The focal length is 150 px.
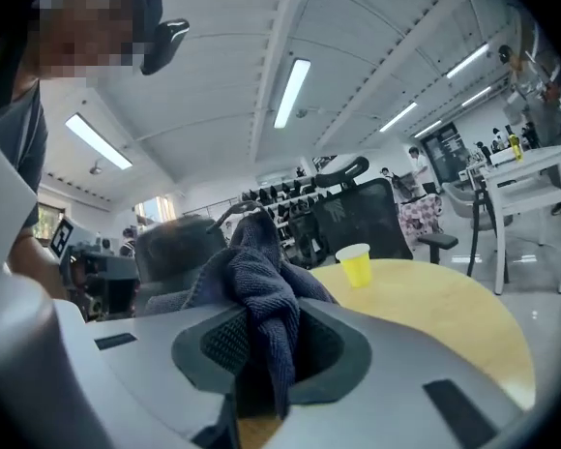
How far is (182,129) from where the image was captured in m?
1.791

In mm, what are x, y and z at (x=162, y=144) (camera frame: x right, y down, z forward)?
(-1989, -1360, 1864)

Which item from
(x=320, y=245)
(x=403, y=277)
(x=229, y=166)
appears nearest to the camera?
(x=403, y=277)

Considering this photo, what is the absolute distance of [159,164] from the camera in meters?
2.110

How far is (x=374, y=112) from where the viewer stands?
2796mm

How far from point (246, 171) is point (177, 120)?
211.8 centimetres

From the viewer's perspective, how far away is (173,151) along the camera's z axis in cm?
213.8

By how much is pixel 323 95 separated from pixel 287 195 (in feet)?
6.943

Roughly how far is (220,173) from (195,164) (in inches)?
24.04

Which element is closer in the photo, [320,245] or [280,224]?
[320,245]

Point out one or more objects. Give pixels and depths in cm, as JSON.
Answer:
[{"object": "yellow cup", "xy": [357, 264], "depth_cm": 26.4}]

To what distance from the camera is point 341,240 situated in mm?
879

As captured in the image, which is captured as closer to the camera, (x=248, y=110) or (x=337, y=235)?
(x=337, y=235)

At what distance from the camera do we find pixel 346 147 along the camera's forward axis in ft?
13.885

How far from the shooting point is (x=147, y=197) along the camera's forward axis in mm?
2642

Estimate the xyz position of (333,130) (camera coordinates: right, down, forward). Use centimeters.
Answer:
(131.7, -232.5, 312.2)

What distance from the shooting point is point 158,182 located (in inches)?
105.49

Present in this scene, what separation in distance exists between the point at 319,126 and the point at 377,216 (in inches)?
126.92
